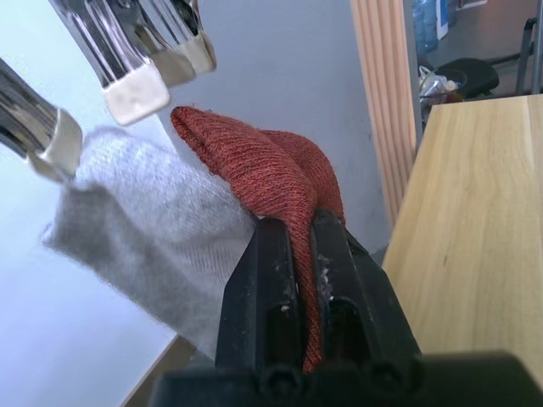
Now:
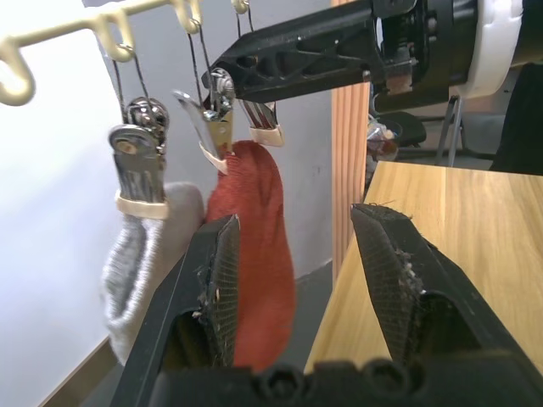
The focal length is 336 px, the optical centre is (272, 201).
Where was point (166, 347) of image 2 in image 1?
on the gripper
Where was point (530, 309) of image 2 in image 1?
out of view
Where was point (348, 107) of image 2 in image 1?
[379, 36]
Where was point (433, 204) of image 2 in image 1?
[514, 144]
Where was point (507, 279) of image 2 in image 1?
out of view
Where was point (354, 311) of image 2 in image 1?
[409, 295]
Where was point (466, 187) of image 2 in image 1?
out of view
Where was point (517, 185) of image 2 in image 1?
out of view
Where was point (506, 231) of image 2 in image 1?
out of view
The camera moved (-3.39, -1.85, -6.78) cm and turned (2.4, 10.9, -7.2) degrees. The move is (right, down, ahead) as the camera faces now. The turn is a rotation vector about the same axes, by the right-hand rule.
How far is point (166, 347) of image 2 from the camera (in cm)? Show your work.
Same point in image 1: it moves with the camera, so can't triangulate
Depth ≈ 6.0 cm
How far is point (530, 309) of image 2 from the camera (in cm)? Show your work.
Same point in image 1: out of view, so can't triangulate
Depth ≈ 27.9 cm
